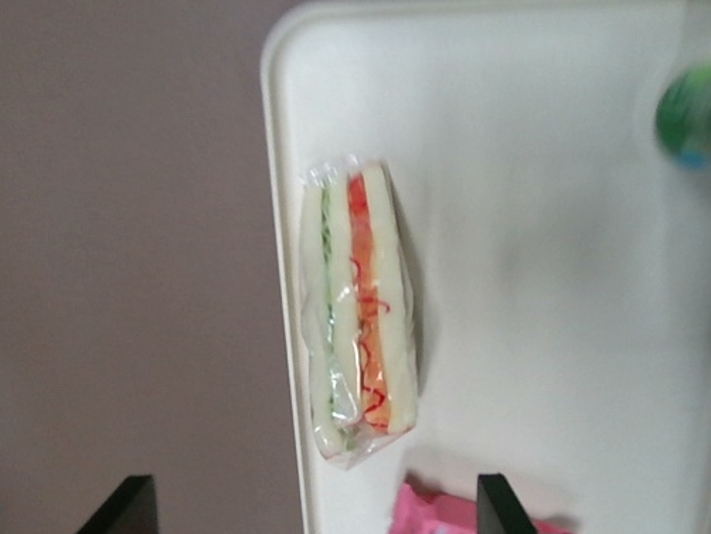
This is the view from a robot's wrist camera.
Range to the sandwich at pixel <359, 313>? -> 28.4 cm.
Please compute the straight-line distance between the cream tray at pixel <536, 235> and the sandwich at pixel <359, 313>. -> 10.8 cm.
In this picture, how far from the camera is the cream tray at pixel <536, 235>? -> 30.3 cm.
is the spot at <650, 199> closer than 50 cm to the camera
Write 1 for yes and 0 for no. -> 1
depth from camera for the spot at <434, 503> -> 34.8 cm.
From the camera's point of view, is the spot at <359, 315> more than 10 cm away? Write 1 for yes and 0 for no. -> 1
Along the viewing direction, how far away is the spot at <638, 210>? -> 29.3 cm.
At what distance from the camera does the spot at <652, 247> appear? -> 29.8 cm.
